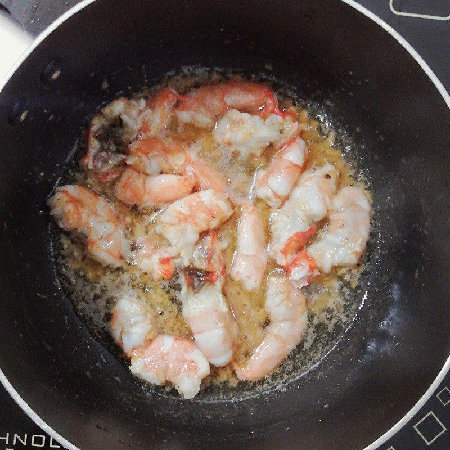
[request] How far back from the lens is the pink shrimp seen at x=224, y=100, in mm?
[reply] 365 mm
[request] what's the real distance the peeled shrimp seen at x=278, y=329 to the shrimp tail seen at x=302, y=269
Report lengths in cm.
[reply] 3.3 cm
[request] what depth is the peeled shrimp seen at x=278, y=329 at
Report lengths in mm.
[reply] 356 mm
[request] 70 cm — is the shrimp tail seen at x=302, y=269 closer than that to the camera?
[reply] yep
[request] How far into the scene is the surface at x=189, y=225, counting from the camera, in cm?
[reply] 35.2 cm
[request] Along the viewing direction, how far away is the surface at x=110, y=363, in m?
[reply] 0.365 m
